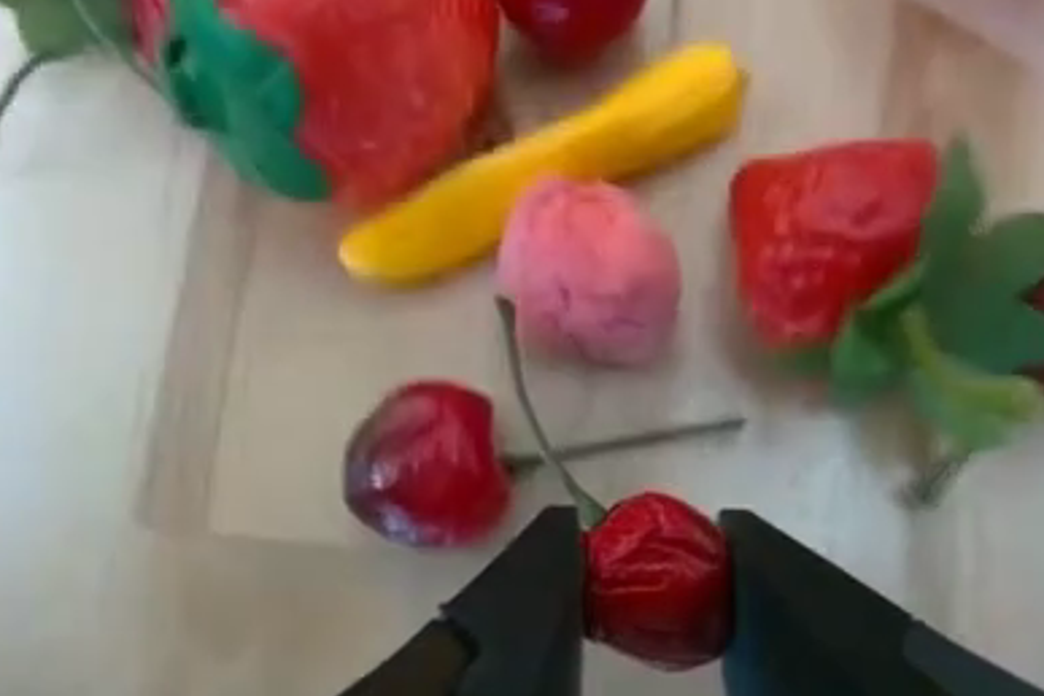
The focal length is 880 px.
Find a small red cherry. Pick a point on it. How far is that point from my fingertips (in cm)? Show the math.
Where the fingertips would meet: at (646, 547), depth ≈ 11.0 cm
Small red cherry: at (659, 584), depth ≈ 9.5 cm
Ahead = object depth - fingertip depth = 9.5 - 11.0 = -1.5 cm
Right of the fingertips ≈ 0.0 cm
Down from the fingertips ≈ 0.1 cm
Distance = sqrt(ahead^2 + right^2 + down^2) = sqrt((-1.5)^2 + 0.0^2 + 0.1^2) = 1.5 cm
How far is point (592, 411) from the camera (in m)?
0.13
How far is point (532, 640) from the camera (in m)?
0.07
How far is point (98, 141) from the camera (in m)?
0.15
